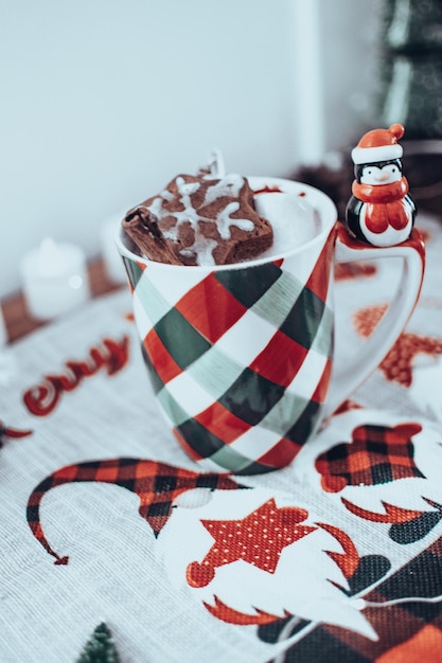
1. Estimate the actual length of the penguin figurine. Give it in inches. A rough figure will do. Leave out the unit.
2
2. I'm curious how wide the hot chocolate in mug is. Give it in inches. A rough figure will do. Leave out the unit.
5
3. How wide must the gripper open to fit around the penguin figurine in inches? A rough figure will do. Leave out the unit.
1
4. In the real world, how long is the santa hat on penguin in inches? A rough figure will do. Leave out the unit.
1
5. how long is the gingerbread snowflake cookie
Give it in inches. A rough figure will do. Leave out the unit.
2
